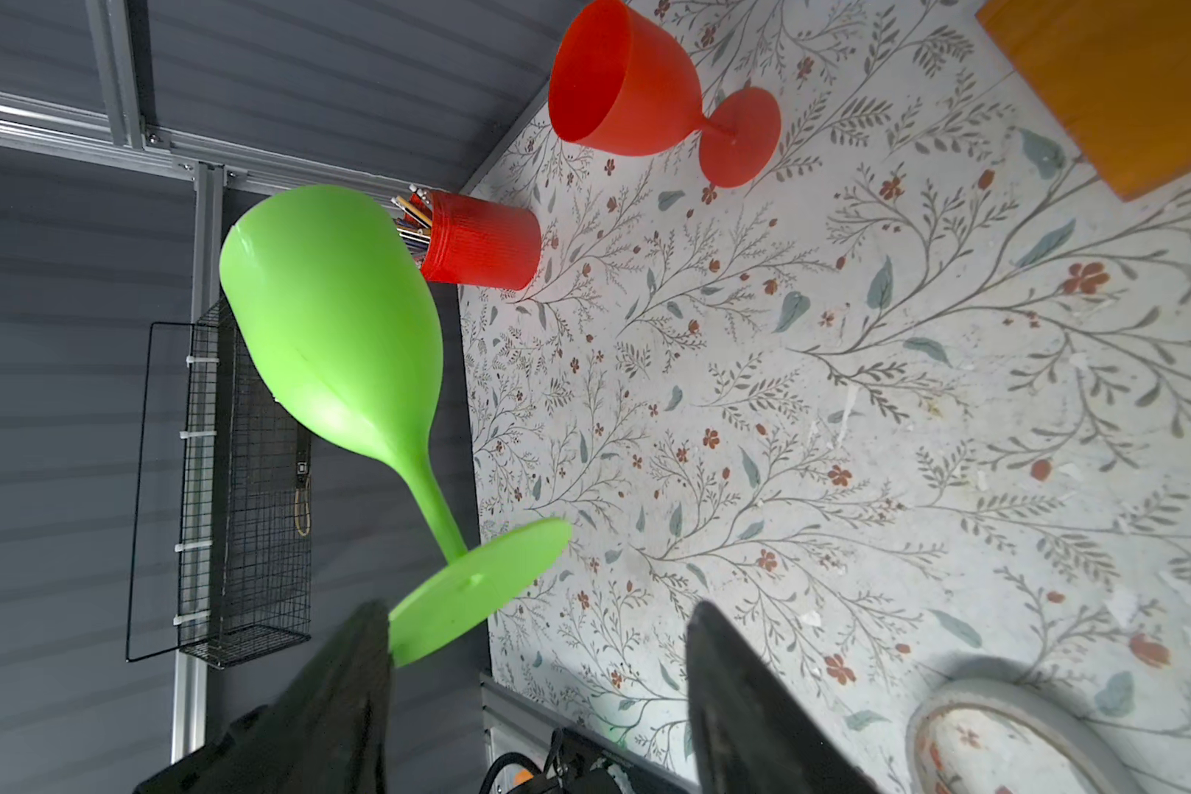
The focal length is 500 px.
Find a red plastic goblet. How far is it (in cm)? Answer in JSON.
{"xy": [623, 92], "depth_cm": 29.5}
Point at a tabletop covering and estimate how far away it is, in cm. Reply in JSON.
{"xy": [879, 396], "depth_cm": 32.4}
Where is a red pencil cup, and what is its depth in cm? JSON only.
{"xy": [485, 236], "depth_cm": 60.6}
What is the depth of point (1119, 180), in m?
0.228
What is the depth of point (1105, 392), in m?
0.243
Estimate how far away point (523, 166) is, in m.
0.698
